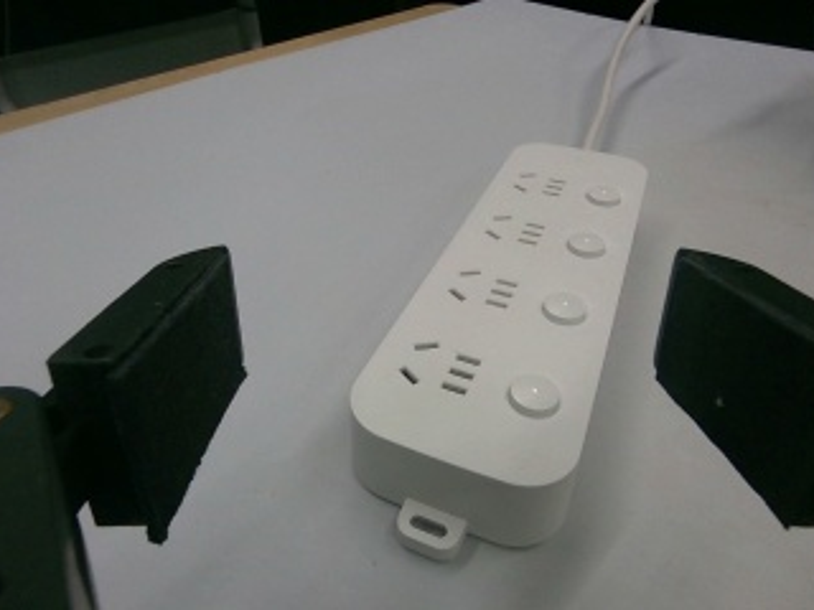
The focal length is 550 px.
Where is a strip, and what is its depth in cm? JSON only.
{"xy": [507, 331], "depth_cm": 18.3}
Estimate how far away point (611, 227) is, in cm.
23.2
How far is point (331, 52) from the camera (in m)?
0.53
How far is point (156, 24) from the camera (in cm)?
160.5
